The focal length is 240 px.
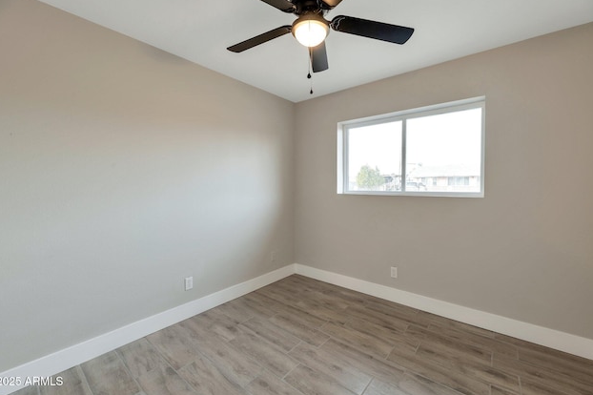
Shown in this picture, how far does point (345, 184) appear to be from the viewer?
323cm

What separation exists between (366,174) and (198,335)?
250cm

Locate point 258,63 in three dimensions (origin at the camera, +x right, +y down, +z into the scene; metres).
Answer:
(-0.37, -1.34, 2.39)

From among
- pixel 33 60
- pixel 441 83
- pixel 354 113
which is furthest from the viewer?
pixel 354 113

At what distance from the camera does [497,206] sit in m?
2.11

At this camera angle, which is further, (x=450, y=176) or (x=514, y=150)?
(x=450, y=176)

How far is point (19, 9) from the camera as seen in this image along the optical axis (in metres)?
1.56

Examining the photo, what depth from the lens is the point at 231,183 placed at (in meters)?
2.79

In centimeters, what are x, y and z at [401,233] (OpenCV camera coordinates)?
(117, 40, 265)

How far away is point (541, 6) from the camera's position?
158 centimetres

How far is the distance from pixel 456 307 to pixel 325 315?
1.27m

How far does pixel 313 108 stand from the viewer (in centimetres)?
336

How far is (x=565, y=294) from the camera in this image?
186 centimetres

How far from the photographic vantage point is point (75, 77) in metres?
1.76

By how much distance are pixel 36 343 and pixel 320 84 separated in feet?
11.0

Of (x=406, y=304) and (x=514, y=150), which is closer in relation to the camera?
(x=514, y=150)

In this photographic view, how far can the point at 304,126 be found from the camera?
11.4 ft

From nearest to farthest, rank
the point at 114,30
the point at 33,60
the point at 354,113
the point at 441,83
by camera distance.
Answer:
the point at 33,60 → the point at 114,30 → the point at 441,83 → the point at 354,113

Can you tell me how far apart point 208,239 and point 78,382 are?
1.34 m

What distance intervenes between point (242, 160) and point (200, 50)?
46.0 inches

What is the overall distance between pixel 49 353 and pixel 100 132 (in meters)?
1.61

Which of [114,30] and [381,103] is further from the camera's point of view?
[381,103]

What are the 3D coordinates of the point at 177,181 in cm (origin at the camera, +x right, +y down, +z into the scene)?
(-114, -15, 233)
